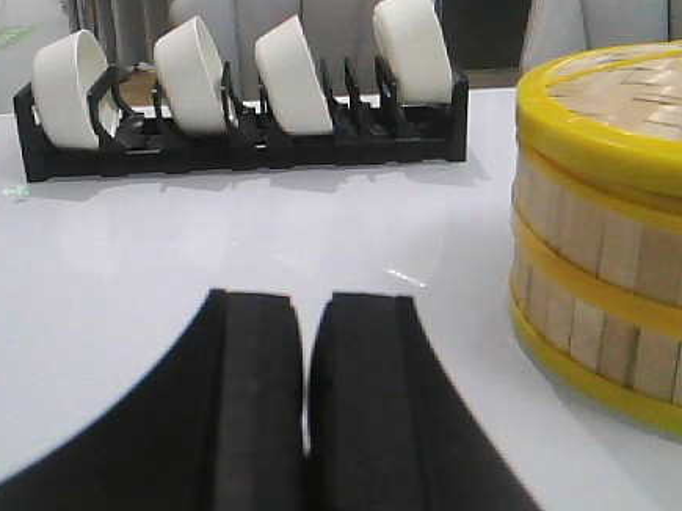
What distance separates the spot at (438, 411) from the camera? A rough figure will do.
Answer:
96 millimetres
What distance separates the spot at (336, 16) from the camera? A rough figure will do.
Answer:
1496 millimetres
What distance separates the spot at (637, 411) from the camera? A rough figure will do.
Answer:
392 millimetres
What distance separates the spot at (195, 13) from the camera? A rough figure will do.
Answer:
1430 millimetres
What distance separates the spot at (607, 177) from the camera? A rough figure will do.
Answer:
351 millimetres
